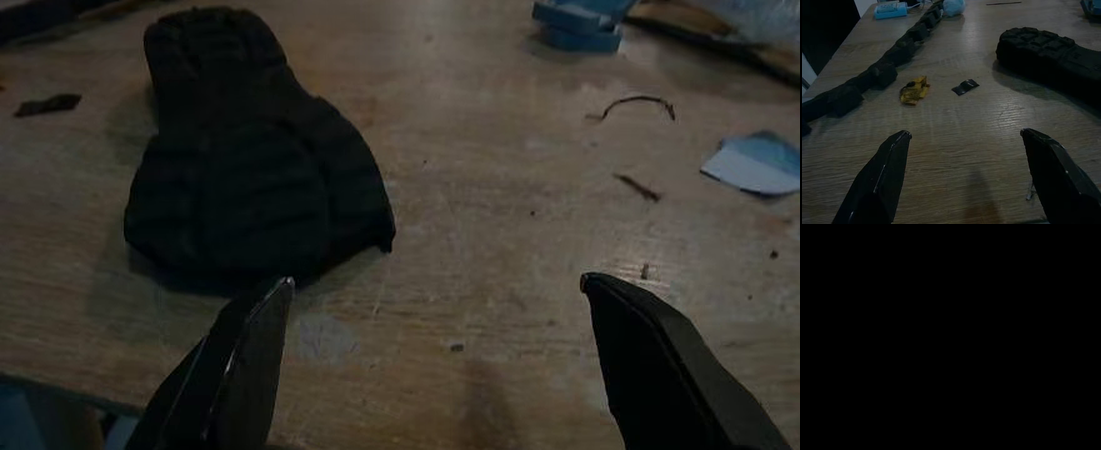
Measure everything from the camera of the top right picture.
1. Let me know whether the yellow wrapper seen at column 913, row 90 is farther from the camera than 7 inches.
Yes
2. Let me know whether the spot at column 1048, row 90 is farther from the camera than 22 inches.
No
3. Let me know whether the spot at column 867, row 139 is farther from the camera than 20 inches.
No
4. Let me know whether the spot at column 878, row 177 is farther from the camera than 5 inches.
No
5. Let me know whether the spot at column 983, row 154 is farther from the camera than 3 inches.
Yes
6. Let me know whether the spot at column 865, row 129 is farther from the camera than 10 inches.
No
